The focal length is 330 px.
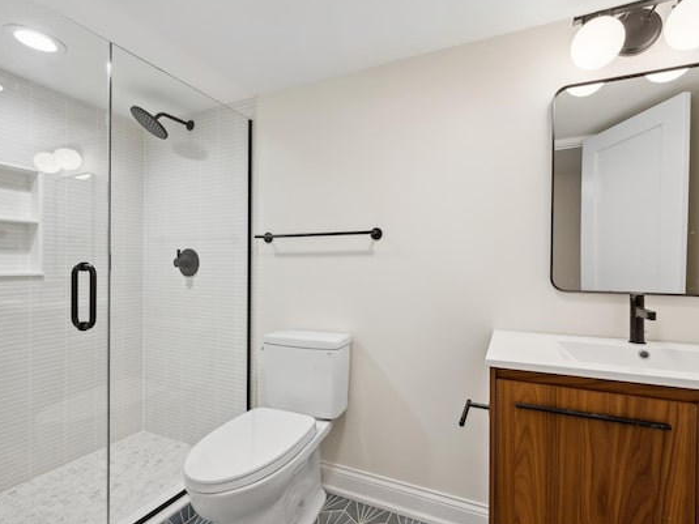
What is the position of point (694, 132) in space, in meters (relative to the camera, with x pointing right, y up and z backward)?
(1.18, 0.44, -1.07)

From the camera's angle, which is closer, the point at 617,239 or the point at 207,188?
the point at 617,239

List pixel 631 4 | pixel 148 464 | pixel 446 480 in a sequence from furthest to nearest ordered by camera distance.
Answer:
pixel 148 464
pixel 446 480
pixel 631 4

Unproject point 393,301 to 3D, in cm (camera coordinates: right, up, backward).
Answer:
(22, -18, -157)

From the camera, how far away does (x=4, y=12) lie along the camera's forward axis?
124cm

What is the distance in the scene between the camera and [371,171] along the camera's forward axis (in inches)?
63.8

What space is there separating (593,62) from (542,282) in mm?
814

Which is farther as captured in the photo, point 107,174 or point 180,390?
point 180,390

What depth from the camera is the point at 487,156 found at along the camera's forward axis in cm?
138

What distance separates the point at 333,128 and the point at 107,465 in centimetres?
183

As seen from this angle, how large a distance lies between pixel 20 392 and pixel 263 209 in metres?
1.29

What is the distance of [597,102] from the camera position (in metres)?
1.21

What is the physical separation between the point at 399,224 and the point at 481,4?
885mm

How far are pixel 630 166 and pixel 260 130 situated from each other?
5.76 feet

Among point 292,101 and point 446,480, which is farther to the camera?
point 292,101

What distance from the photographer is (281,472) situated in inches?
46.8

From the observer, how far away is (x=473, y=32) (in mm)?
1350

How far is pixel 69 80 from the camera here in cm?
145

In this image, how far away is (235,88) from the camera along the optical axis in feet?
6.21

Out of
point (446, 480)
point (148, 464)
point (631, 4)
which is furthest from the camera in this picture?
point (148, 464)

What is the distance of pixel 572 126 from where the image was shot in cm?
124

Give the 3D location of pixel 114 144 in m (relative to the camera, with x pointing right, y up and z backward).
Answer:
(-1.09, 0.55, -1.63)

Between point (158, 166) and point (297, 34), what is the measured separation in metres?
1.00
